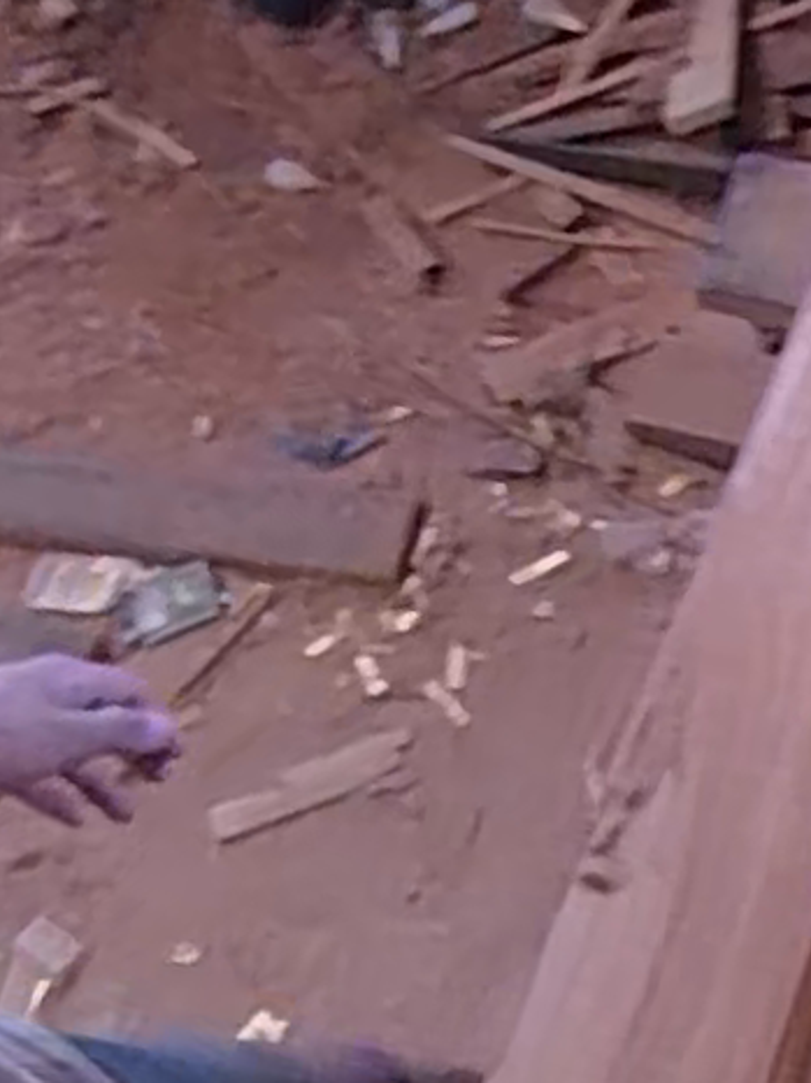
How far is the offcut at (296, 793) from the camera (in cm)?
158.2
